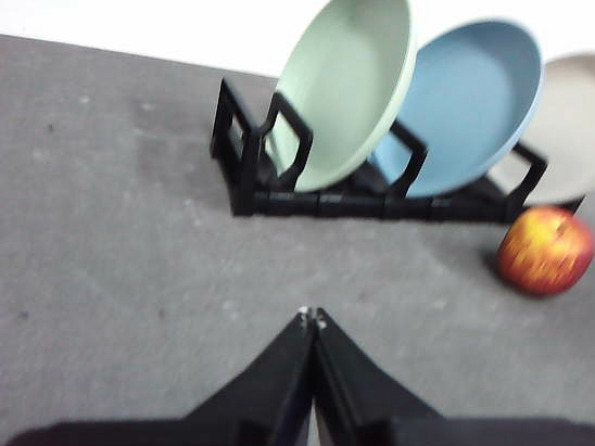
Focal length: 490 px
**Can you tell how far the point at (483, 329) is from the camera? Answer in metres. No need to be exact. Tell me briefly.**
Around 0.37 m.

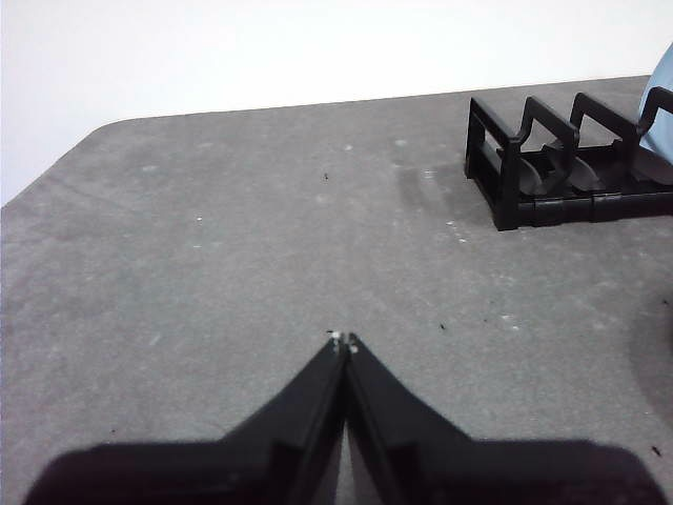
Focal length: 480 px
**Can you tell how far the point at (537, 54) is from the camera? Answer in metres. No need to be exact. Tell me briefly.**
Around 0.73 m.

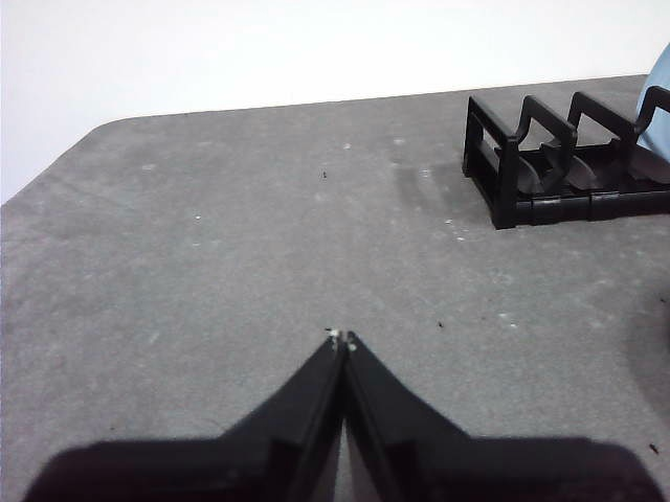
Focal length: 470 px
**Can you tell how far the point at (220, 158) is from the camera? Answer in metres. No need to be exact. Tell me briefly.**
Around 0.57 m.

